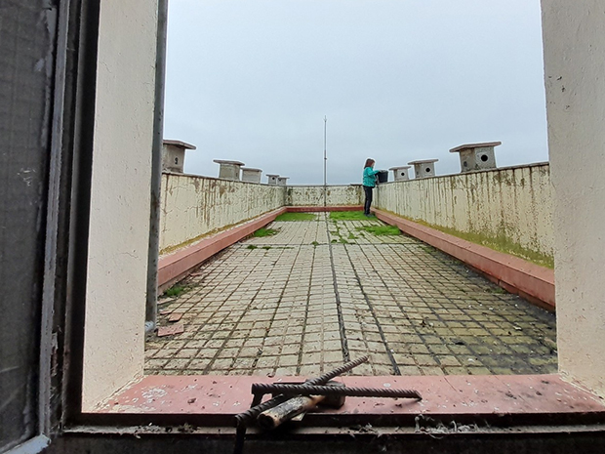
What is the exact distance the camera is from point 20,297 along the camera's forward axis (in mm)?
734

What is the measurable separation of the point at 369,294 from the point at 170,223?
2.63 m

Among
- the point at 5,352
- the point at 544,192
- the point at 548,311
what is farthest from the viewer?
the point at 544,192

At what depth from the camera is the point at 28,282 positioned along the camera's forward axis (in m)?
0.75

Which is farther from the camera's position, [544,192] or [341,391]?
[544,192]

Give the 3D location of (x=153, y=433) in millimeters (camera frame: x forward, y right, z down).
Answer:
(767, -373, 525)

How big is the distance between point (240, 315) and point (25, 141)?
6.60 ft

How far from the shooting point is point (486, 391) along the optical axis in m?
0.86

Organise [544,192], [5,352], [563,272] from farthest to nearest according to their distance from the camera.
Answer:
[544,192] → [563,272] → [5,352]

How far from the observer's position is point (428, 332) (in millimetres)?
2067

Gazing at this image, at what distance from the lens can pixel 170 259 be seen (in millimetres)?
3519

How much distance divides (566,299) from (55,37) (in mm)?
1779

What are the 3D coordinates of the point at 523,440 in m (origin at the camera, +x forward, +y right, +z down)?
(0.69, 0.56, 0.54)

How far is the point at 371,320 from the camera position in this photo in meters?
2.31

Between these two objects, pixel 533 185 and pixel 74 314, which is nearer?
pixel 74 314

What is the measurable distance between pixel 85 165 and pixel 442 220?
219 inches

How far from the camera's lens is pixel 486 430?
72cm

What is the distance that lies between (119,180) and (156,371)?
122 centimetres

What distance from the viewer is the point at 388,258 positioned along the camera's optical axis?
4.62 m

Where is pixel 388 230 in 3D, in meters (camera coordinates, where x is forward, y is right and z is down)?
(7.62, 2.35, 0.10)

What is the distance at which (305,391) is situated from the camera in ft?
2.56

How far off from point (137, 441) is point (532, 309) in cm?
299

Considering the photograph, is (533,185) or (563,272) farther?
(533,185)
